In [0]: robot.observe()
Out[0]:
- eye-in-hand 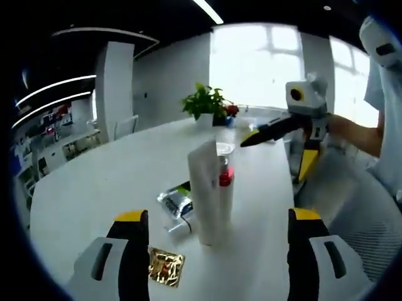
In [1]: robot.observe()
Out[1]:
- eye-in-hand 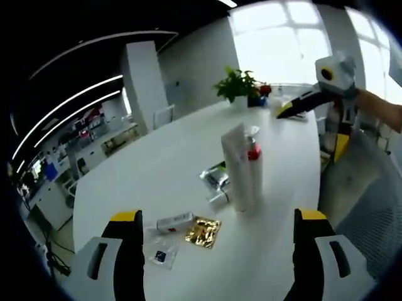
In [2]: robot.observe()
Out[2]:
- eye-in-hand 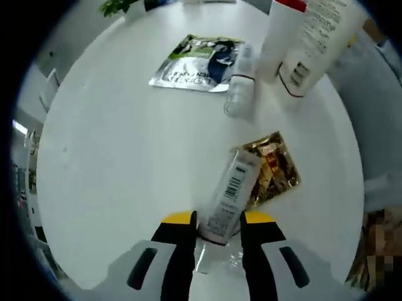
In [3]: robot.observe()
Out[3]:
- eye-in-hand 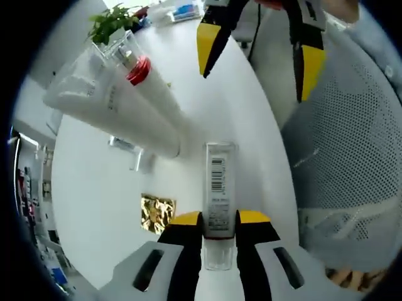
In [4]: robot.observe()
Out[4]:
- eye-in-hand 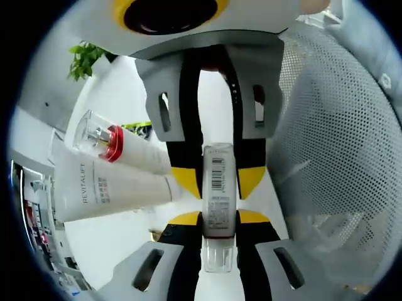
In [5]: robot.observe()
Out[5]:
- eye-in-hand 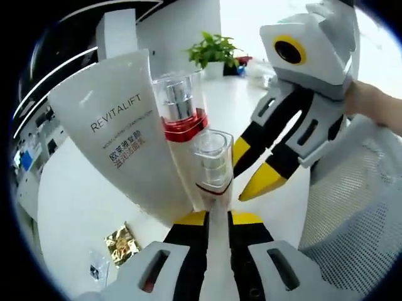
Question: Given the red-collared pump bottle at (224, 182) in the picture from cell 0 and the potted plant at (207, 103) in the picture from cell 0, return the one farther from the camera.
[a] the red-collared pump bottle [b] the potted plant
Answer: b

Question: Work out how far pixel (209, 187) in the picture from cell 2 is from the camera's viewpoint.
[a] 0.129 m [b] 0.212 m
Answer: a

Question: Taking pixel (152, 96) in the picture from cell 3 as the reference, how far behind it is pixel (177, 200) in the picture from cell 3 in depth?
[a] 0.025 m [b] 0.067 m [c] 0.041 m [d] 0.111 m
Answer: b

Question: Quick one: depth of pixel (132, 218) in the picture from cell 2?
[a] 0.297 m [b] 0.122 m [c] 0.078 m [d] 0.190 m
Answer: b

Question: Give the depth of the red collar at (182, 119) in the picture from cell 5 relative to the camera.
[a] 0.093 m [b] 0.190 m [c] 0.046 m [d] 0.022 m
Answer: a

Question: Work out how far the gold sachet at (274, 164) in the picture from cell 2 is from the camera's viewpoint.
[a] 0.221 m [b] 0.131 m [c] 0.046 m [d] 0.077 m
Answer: b

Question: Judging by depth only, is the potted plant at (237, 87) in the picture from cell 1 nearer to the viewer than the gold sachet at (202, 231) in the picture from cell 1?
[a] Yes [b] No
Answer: b

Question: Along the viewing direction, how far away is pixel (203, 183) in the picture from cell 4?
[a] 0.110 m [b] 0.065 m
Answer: a

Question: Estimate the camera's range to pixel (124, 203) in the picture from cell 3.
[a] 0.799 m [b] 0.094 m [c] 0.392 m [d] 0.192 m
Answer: d

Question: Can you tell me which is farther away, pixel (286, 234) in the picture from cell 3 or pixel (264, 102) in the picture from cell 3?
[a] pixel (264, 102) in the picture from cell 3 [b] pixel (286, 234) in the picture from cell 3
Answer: a

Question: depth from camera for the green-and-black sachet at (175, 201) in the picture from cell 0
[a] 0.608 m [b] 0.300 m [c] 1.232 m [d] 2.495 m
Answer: b

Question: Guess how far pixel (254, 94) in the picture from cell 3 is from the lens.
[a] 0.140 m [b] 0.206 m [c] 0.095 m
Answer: b

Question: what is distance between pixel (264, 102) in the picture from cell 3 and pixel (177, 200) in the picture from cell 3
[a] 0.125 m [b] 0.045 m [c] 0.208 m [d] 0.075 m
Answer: c

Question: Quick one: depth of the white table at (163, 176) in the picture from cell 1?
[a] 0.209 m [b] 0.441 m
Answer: b

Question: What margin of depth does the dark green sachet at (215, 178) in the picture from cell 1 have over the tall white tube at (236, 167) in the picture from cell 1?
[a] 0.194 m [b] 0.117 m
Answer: a

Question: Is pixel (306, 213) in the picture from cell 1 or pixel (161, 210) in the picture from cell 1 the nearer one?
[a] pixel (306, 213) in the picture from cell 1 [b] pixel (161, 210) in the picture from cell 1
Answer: a

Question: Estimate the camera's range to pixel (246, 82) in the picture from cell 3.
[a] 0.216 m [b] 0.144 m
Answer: a

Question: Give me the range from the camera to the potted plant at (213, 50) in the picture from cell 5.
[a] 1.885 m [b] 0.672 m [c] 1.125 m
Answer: b

